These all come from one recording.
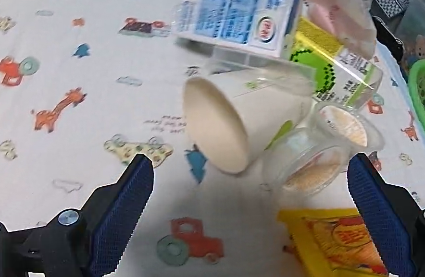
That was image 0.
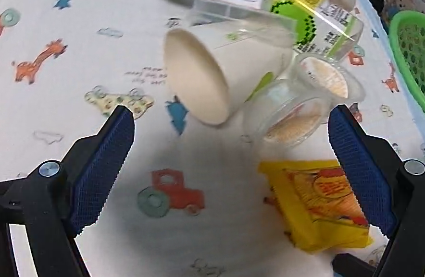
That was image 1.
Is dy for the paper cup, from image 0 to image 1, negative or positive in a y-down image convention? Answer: negative
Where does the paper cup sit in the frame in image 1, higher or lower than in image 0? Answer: higher
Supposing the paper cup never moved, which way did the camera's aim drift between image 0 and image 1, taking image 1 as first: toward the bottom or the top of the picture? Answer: the top
